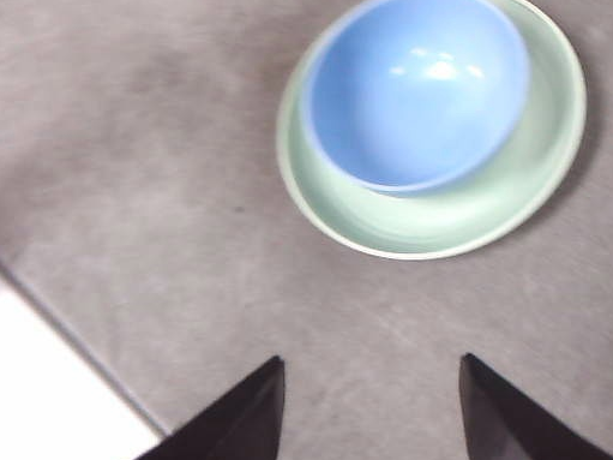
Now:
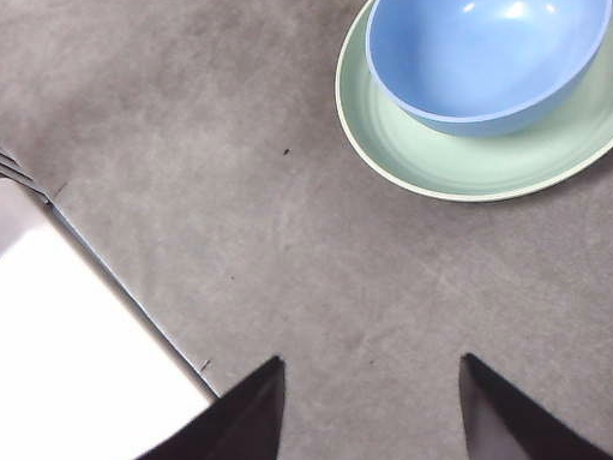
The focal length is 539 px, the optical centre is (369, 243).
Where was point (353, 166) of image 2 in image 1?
[305, 222]
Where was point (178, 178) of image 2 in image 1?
[134, 240]
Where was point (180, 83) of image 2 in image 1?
[129, 143]
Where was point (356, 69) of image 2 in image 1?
[301, 127]
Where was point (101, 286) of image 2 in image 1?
[66, 354]
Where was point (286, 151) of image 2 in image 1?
[239, 210]
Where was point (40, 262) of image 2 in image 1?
[3, 332]
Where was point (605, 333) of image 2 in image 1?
[546, 377]
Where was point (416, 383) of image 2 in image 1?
[379, 435]
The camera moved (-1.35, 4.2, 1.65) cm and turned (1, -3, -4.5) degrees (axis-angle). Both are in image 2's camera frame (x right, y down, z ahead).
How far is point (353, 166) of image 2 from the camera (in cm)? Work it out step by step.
In image 1: (305, 222)
Lens distortion: small
Corrected for the turn = (305, 222) rotated by (-1, 3, 4.5) degrees = (335, 228)
Shift in y = 228 - 166 = 62 px
Pixels from centre = 228 - 243 = -15 px
Depth = (focal length × move down - pixels from centre × move ahead) / shift = (539 × 4.2 - (-15) × 1.65) / 62 = (2263.8 - (-24.75)) / 62 = 2288.55 / 62 = 36.9 cm
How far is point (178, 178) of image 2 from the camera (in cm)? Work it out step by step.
In image 1: (134, 240)
Lens distortion: small
Corrected for the turn = (134, 240) rotated by (-1, 3, 4.5) degrees = (167, 232)
Shift in y = 232 - 178 = 54 px
Pixels from centre = 232 - 243 = -11 px
Depth = (focal length × move down - pixels from centre × move ahead) / shift = (539 × 4.2 - (-11) × 1.65) / 54 = (2263.8 - (-18.15)) / 54 = 2281.95 / 54 = 42.3 cm
